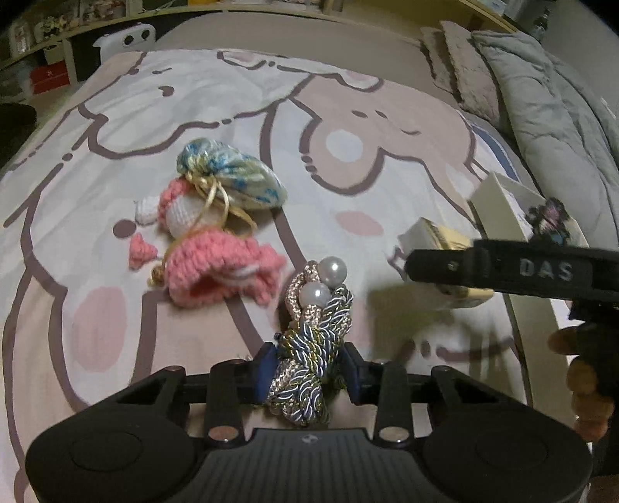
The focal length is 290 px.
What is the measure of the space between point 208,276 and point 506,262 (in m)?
0.155

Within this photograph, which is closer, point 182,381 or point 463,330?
point 182,381

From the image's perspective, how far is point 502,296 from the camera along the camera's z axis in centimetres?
26.0

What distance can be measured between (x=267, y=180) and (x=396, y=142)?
243 millimetres

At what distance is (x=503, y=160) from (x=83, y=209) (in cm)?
62.0

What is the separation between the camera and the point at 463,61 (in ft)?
1.720

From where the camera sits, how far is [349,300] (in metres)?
0.158

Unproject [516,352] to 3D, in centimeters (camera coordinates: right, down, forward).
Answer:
(20.9, 6.9, 23.0)

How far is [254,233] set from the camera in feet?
0.723

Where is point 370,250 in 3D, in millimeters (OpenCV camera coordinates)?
(53, -28, 243)

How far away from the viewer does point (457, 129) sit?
401 millimetres

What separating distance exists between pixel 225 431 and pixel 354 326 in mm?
152

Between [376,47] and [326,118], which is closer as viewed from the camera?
[326,118]

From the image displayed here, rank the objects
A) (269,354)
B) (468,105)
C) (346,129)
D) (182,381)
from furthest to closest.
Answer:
(468,105) → (346,129) → (269,354) → (182,381)

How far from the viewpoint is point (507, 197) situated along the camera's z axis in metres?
0.271

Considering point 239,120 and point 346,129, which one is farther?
point 346,129

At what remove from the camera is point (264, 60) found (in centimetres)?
38.0

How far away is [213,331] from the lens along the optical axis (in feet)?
0.575

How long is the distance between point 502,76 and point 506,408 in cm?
82.2

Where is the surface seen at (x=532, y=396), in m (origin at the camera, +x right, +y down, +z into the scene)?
(0.215, 0.108, 0.200)

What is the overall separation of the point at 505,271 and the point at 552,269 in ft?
0.066

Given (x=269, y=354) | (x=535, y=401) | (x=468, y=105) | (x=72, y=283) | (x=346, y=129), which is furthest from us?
(x=468, y=105)

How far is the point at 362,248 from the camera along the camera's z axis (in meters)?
0.241
